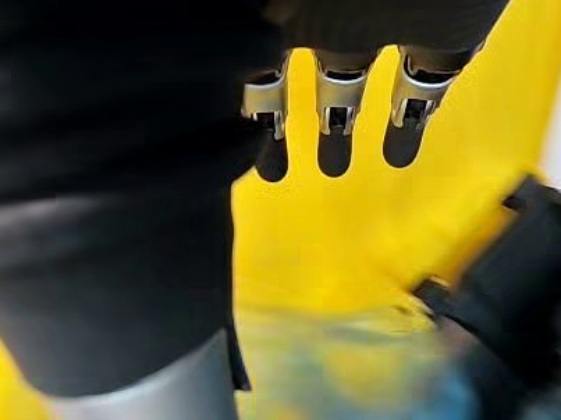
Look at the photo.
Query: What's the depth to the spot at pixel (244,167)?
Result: 6 centimetres.
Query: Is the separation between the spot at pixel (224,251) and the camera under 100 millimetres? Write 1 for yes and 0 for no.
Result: 1
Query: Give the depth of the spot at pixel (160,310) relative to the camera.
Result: 6 centimetres.
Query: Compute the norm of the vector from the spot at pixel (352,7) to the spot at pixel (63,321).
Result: 6 centimetres.
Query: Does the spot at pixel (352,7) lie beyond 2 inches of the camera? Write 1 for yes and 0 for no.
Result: 1
